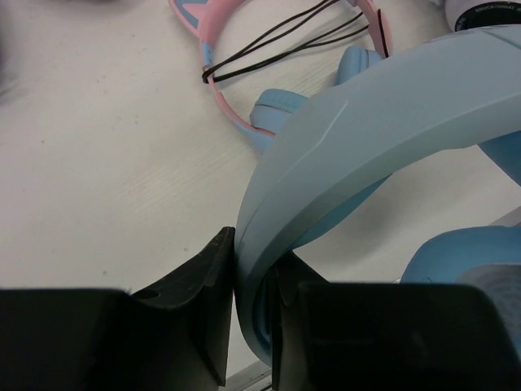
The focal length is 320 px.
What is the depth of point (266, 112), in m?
0.27
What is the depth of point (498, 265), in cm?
16.8
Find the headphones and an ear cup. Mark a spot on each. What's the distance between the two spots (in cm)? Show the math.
Headphones: at (205, 16), depth ≈ 30.0 cm
Ear cup: at (275, 105), depth ≈ 26.4 cm
Difference in the image plane ≈ 11.6 cm
Depth difference = 30.0 - 26.4 = 3.6 cm
Distance = √(difference in the image plane² + depth difference²) = √(11.6² + 3.6²) = 12.1 cm
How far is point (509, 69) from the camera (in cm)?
6.9
